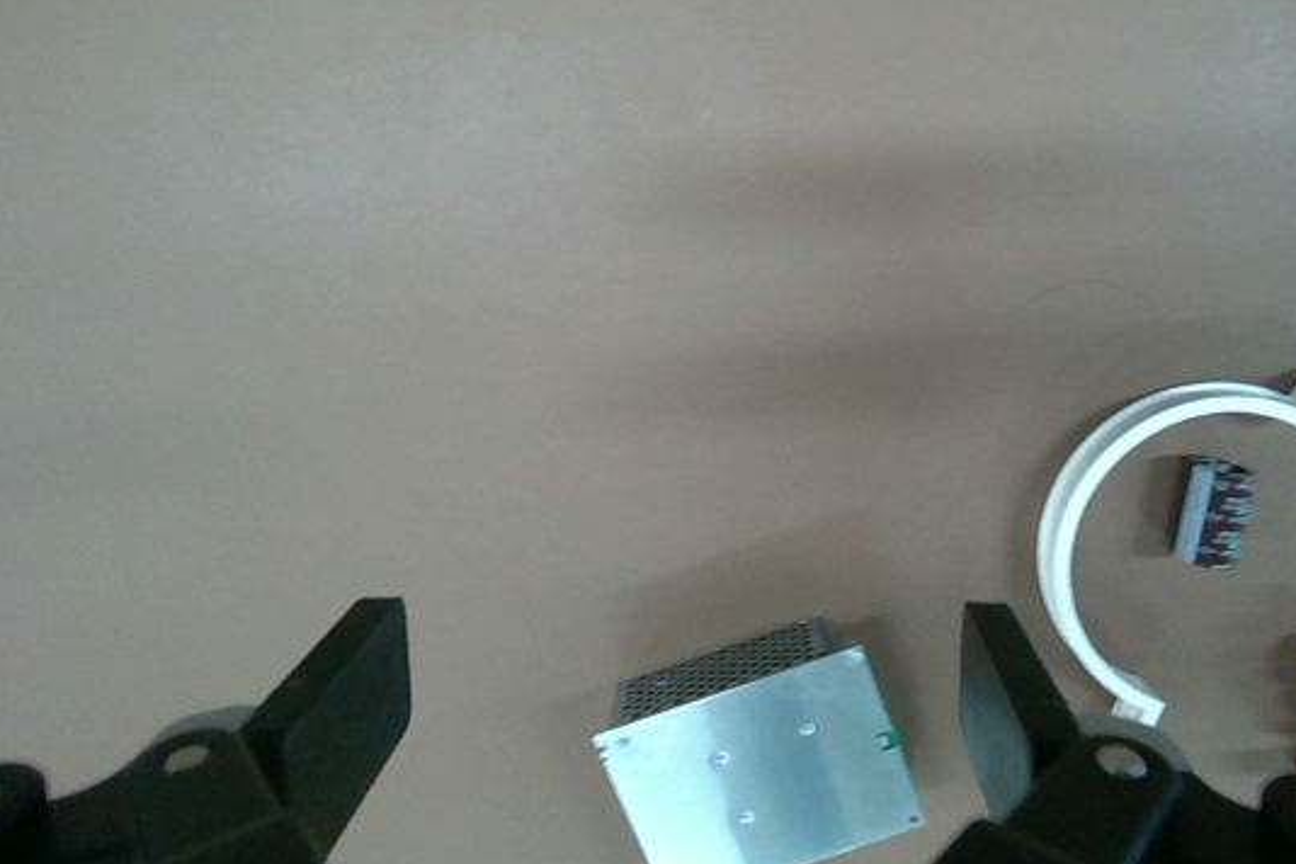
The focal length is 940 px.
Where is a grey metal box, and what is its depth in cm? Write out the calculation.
Position in the image: (760, 763)
Edges: (622, 805), (889, 715)
Size in the image = √((889 − 622)² + (805 − 715)²) = 282 px
Physical size ≈ 13.0 cm
Distance = focal length × physical size ÷ size in the image = 940 × 13.0 ÷ 282 = 43.3 cm
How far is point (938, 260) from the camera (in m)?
0.438
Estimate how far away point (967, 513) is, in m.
0.455
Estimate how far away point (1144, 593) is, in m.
0.462
